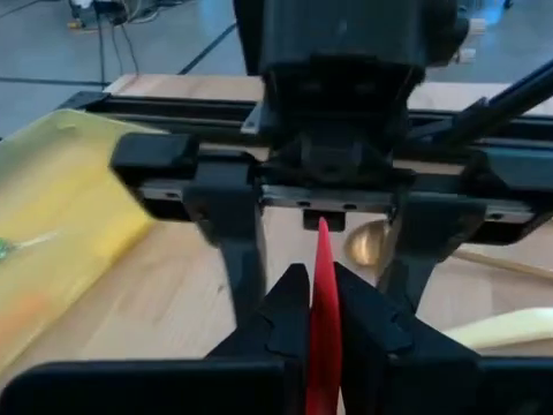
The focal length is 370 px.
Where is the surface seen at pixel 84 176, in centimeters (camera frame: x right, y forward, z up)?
(-22.1, 42.8, 3.5)

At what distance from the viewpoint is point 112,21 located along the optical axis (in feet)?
12.45

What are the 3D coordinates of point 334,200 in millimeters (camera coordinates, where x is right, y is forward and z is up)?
(24, 154, 3)

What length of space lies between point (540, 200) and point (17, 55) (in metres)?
4.36

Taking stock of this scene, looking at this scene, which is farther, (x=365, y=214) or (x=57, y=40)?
(x=57, y=40)

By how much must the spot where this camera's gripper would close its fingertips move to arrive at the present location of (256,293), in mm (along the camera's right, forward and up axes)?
(-17, 25, -11)

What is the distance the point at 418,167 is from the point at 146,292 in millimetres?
280

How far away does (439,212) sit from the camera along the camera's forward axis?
12.8 centimetres

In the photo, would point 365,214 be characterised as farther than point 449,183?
Yes

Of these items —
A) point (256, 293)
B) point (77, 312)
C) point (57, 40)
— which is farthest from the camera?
point (57, 40)

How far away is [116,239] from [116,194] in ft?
0.14

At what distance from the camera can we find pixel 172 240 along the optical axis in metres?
0.34

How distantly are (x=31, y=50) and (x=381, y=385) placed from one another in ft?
14.47

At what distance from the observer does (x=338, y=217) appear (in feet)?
0.56

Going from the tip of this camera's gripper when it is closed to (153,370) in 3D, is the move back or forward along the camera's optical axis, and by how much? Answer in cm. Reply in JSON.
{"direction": "back", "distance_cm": 7.4}

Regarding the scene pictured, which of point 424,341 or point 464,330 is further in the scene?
point 464,330

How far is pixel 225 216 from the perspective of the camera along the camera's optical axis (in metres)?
0.14

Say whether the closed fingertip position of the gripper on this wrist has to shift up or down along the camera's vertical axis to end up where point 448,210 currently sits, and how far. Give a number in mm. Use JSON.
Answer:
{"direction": "up", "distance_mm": 19}

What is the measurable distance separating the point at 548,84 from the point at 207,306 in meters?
0.32

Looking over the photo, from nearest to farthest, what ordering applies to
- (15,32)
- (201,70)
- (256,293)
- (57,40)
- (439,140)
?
(256,293) < (439,140) < (201,70) < (57,40) < (15,32)

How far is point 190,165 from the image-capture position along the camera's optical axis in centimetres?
14.5

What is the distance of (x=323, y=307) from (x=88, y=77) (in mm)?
3277

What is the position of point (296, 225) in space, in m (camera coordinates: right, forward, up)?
(0.018, 0.338, -0.016)

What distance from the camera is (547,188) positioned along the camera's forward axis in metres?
0.12

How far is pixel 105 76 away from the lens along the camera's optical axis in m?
2.82

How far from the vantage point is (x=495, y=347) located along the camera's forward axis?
0.24 m

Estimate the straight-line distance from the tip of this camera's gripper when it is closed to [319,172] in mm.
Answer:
50
